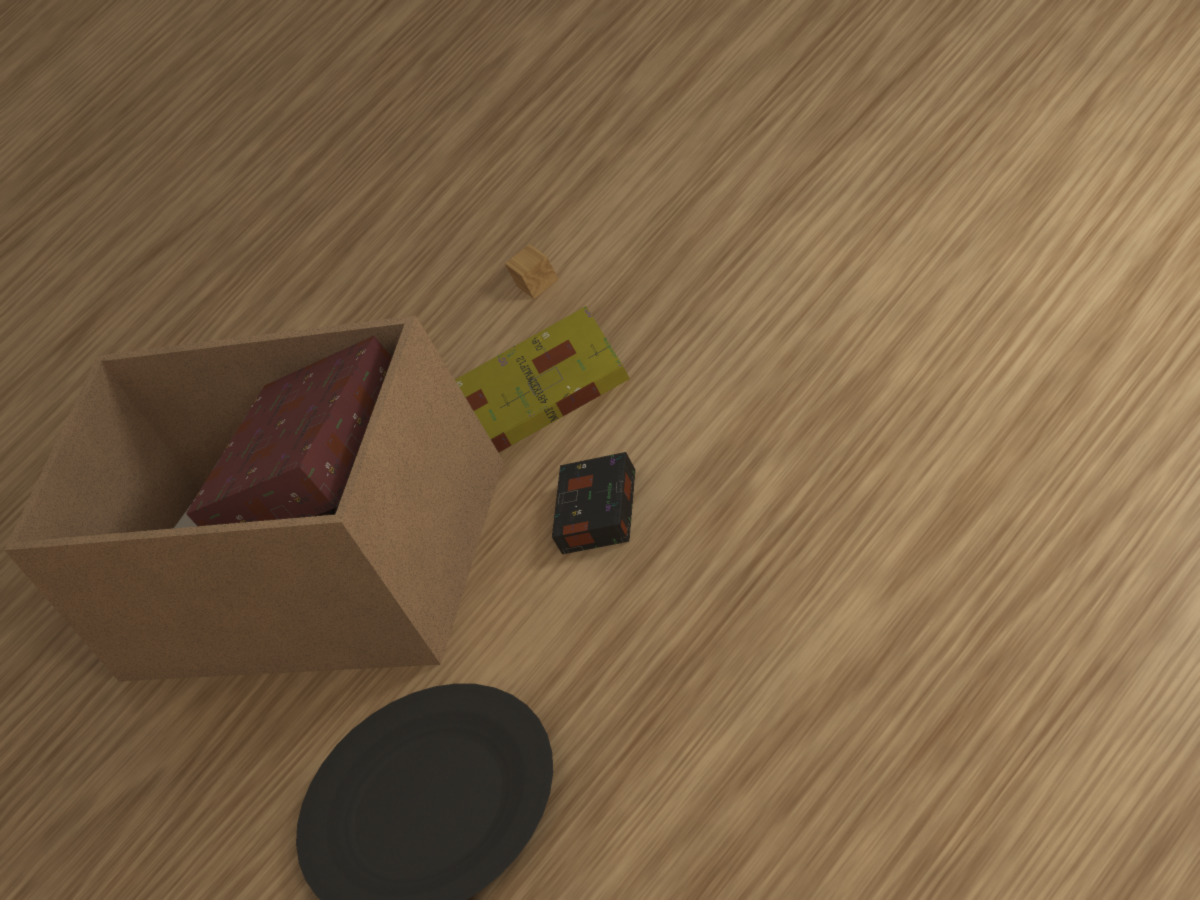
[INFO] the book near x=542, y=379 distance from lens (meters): 2.32
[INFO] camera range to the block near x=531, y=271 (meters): 2.43
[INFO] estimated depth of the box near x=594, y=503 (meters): 2.16
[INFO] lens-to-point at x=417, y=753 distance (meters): 2.06
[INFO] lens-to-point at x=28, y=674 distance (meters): 2.34
